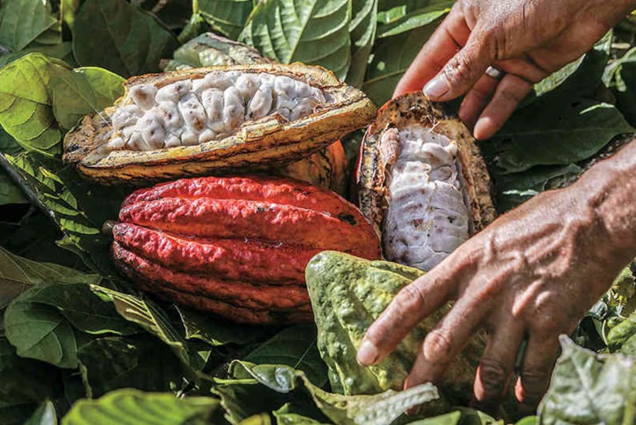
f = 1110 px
How far from the camera would you say the open cacao pod half @ (215, 121) is?
=> 673 mm
From this vantage point, how far off is the large green leaf @ (556, 134)?
=> 810 mm
Could you tell me how far apart the white cacao pulp @ (205, 110) and the open cacao pod half @ (215, 121) really are?
=> 10 mm
longest dimension the open cacao pod half @ (215, 121)
=> 187 mm
What is the maximum extent of the white cacao pulp @ (205, 110)?
=> 144 mm
